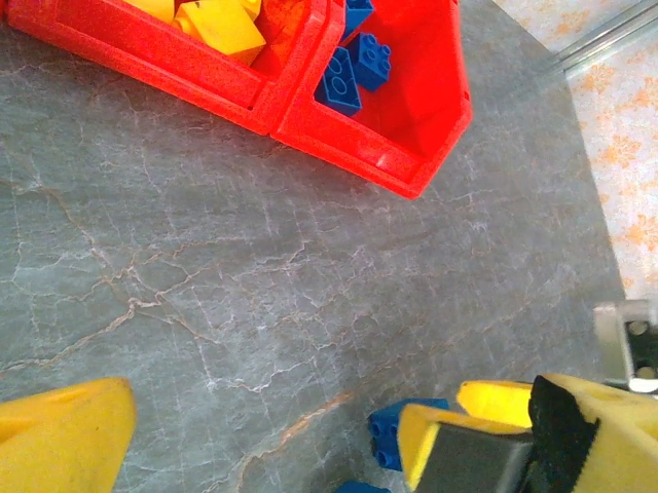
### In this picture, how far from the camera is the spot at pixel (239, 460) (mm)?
196 millimeters

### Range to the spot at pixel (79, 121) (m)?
0.193 meters

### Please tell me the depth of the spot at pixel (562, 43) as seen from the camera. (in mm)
712 millimeters

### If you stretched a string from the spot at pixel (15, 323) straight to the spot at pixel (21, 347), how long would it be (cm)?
1.0 centimeters

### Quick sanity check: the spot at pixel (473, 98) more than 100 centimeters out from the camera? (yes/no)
No

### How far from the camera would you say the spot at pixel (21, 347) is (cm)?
15.7 centimeters

